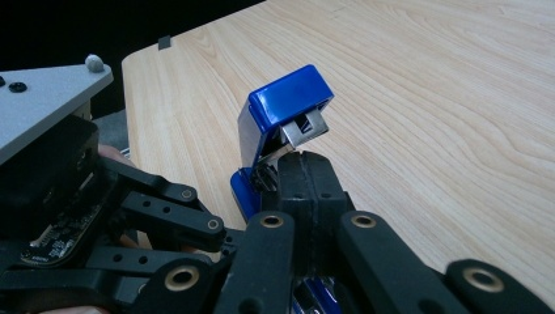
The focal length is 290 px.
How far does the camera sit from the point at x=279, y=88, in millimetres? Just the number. 91
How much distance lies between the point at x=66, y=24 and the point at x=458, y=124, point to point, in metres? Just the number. 1.234
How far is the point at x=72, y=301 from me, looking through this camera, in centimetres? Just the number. 10.5
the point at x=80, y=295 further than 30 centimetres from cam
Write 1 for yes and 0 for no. 0
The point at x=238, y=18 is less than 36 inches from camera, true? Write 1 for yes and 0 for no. 1
